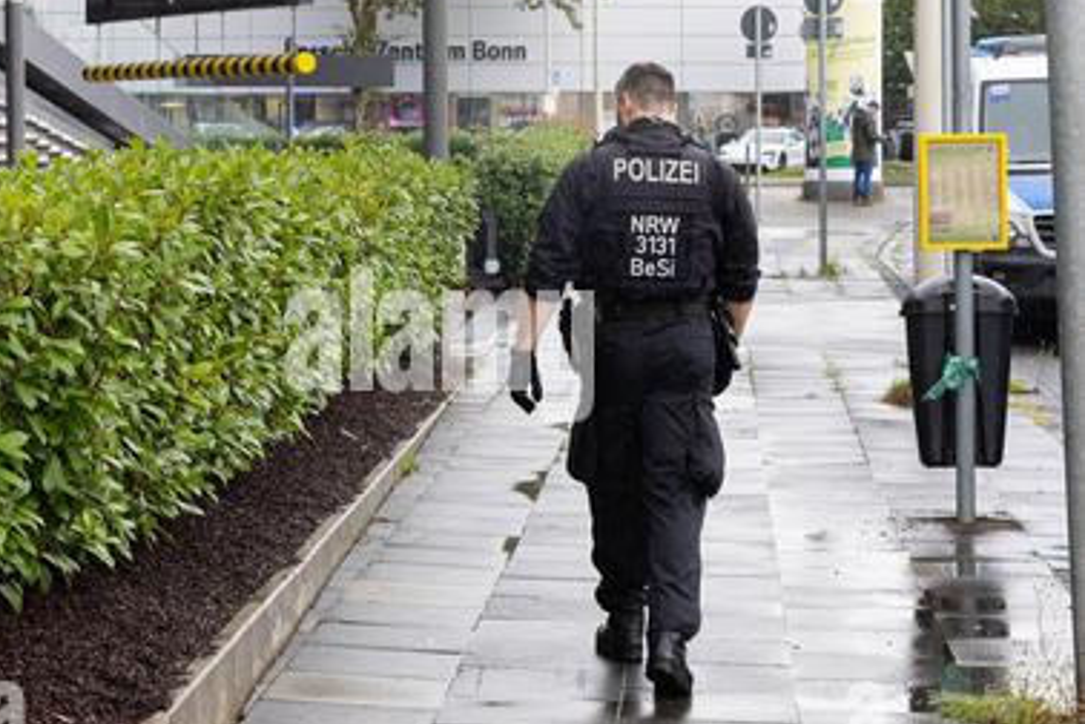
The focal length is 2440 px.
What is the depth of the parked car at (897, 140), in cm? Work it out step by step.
Edges: (904, 118), (904, 162)
Real size ≈ 35.2 cm
Apparent size = 162 - 118 = 44 px
Depth = focal length * real size / apparent size = 2440 * 35.2 / 44 = 1952.0 cm
